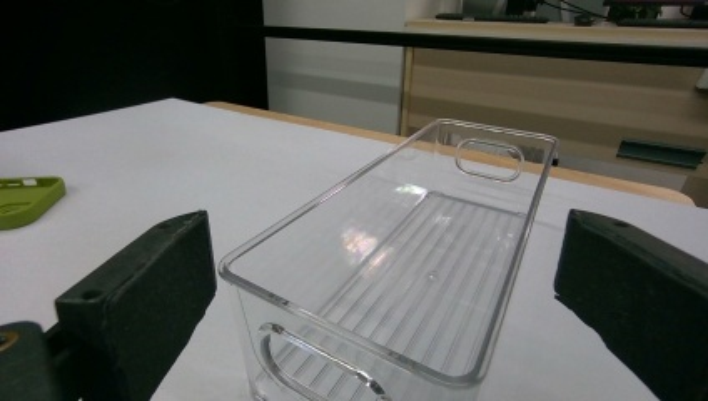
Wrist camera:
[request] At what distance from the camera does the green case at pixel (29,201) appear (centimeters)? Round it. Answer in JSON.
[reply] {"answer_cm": 32}
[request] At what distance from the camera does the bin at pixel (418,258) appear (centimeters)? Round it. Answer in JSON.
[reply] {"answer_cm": 26}
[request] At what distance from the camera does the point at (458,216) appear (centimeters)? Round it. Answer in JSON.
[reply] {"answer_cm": 31}
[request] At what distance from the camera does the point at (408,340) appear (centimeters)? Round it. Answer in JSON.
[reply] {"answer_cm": 19}
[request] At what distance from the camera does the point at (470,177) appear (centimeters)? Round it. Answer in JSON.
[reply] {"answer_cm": 33}
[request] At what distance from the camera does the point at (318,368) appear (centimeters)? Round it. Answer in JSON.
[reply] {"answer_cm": 17}
